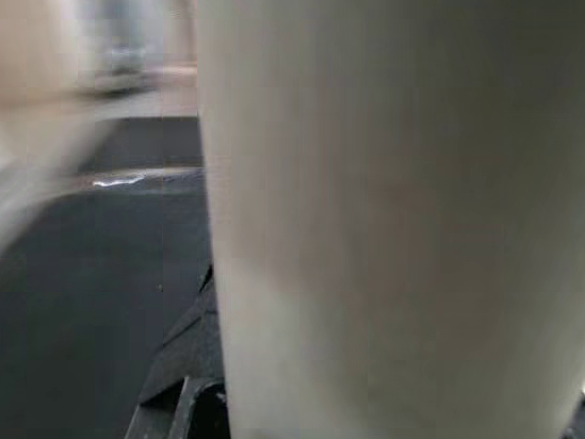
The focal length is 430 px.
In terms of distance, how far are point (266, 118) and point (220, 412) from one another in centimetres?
4.4

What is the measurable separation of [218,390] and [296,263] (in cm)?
2.7

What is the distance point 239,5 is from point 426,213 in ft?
0.098

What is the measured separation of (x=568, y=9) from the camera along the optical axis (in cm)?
3.9

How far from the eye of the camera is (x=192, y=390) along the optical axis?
64mm

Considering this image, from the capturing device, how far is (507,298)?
0.158 feet

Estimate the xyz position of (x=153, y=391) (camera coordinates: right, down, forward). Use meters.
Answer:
(-0.020, 0.025, 0.065)

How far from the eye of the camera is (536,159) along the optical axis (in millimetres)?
43

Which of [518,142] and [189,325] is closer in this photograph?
[518,142]

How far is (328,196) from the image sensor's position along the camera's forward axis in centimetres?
4.7

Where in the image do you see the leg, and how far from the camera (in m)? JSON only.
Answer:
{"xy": [406, 195], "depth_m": 0.046}

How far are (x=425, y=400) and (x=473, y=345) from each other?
0.010 m

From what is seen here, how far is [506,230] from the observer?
4.6 centimetres

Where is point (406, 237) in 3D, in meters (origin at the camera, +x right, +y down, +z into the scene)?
(0.012, 0.002, 0.047)

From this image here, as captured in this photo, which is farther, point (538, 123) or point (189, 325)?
point (189, 325)

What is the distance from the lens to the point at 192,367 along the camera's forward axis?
66mm

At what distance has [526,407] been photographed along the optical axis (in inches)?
2.24
